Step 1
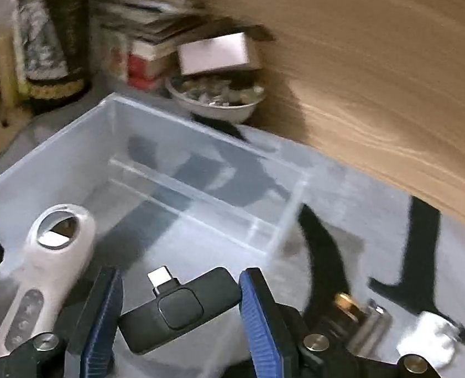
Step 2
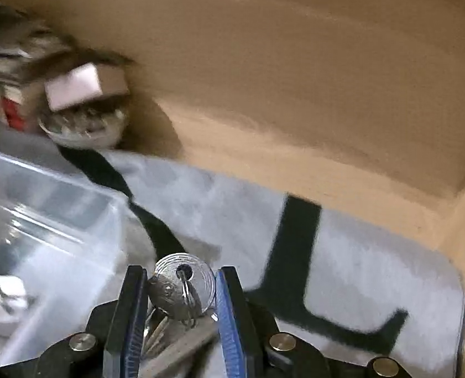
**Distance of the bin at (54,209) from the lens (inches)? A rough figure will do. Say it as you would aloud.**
ten inches

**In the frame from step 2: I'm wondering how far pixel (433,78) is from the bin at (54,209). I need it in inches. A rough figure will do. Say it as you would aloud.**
sixteen inches

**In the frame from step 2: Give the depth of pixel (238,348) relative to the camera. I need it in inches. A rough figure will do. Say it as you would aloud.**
three inches

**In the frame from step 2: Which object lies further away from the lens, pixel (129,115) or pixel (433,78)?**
pixel (129,115)

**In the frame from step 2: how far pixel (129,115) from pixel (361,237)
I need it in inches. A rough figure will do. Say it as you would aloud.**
thirteen inches

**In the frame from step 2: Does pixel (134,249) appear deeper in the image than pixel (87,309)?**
yep

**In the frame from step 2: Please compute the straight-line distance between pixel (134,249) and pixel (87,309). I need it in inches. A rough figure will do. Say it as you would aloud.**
three inches

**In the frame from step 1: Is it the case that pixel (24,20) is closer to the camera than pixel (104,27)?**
yep

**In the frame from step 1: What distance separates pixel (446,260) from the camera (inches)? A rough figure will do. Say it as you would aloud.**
twelve inches

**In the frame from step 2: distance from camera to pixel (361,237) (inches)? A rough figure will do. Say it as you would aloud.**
thirteen inches

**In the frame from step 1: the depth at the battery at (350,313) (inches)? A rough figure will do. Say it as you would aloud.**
nine inches

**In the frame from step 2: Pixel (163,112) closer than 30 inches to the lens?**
yep

